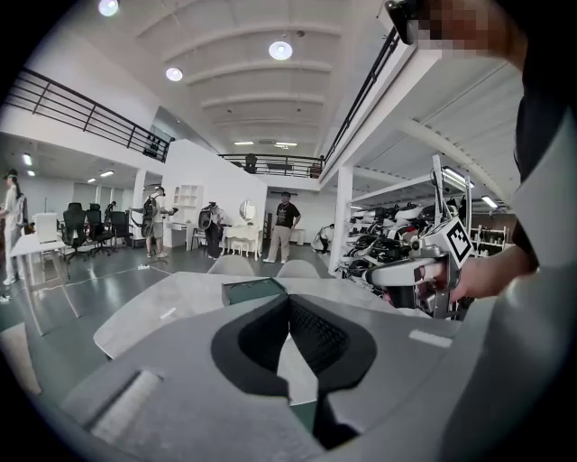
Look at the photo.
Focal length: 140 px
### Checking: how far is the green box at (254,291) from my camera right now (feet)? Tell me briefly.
It's roughly 1.8 feet from the lens.

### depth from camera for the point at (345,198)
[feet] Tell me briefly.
Roughly 9.0 feet.

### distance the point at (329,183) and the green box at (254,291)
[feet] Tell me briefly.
My estimate is 14.5 feet.

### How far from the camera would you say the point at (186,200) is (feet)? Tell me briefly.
12.1 feet.

